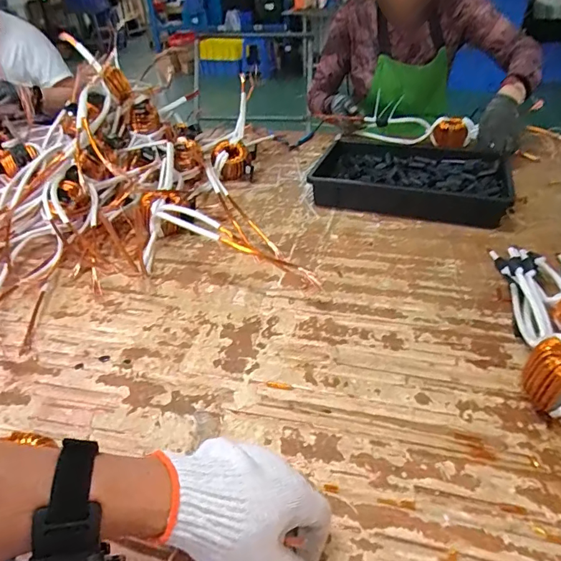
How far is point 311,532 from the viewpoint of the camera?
13.71 inches

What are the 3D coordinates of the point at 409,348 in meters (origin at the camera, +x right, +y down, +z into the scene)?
(0.165, 0.087, 0.569)

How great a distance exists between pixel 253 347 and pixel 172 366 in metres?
0.104

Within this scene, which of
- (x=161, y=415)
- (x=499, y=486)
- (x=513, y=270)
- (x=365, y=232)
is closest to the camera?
(x=499, y=486)

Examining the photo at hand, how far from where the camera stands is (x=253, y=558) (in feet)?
0.976

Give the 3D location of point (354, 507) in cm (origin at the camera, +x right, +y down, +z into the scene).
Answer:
(6.7, 20.5, 40.1)

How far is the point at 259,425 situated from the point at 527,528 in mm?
261

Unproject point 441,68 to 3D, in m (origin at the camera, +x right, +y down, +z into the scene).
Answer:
(0.481, -0.635, 1.332)

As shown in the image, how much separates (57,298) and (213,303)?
9.43 inches

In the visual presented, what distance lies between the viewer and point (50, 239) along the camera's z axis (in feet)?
2.631

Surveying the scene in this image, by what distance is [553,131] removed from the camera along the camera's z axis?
1046 mm

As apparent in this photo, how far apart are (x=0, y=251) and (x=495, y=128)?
1.019 meters

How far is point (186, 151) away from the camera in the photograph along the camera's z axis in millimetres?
966

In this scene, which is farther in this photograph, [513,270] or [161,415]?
[513,270]

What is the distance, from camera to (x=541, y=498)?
404 mm

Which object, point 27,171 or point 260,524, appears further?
point 27,171

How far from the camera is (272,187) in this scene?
1.007m

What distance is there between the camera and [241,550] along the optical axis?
0.290 meters

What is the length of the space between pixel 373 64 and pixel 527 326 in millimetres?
1056

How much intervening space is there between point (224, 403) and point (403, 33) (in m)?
1.216

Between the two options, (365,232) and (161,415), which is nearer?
(161,415)

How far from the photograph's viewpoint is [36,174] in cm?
85.3

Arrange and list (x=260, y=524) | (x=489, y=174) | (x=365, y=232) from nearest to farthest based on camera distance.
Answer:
(x=260, y=524) < (x=365, y=232) < (x=489, y=174)
